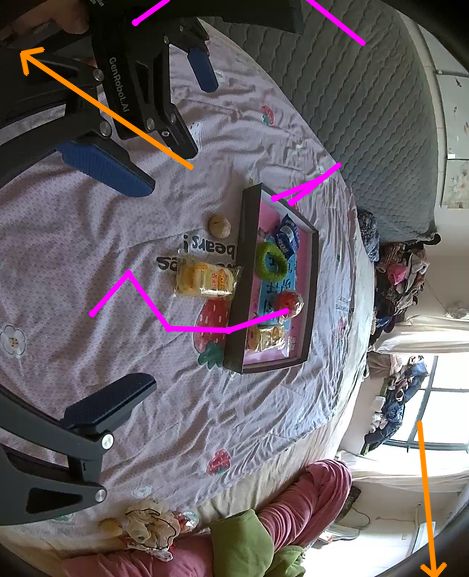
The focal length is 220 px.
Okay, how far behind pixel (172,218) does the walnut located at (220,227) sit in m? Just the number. 0.042
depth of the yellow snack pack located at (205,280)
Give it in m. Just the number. 0.256
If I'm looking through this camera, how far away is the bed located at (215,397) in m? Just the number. 0.302
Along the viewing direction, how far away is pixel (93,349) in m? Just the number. 0.183
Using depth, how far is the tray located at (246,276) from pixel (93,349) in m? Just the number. 0.226
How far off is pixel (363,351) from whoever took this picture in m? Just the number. 1.147
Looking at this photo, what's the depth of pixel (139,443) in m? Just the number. 0.208
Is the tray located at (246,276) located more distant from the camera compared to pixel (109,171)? yep
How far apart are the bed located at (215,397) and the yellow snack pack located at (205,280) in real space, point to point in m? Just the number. 0.180
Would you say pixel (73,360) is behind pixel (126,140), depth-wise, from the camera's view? nope
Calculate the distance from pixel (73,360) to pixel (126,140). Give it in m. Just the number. 0.240
